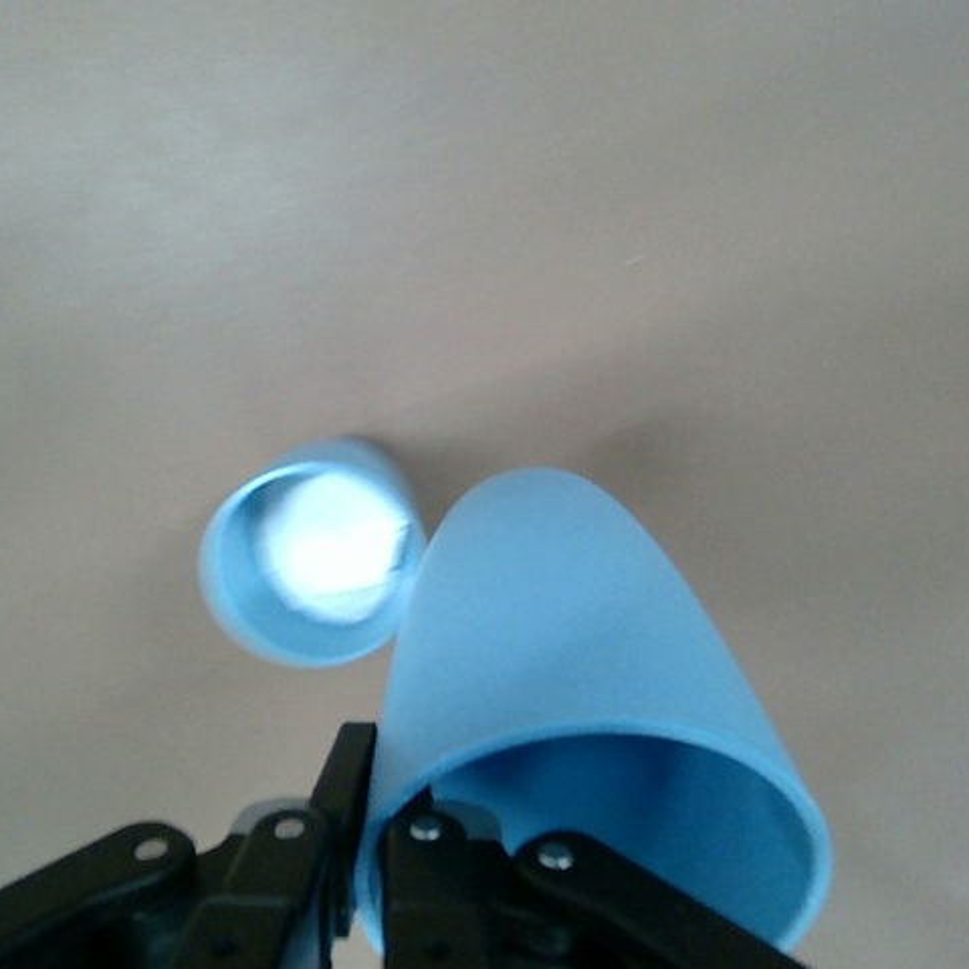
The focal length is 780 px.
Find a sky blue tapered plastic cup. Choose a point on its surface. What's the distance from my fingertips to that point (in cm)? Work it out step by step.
Where the fingertips would meet: at (385, 772), depth ≈ 16.4 cm
Sky blue tapered plastic cup: at (568, 691), depth ≈ 11.9 cm
Ahead = object depth − fingertip depth = 11.9 − 16.4 = -4.5 cm
Right of the fingertips ≈ 3.1 cm
Down from the fingertips ≈ -2.9 cm
Straight-line distance = √(ahead² + right² + down²) = √((-4.5)² + 3.1² + (-2.9)²) = 6.2 cm
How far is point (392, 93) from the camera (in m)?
0.341
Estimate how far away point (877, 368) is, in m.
0.382
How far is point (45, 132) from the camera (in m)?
0.339
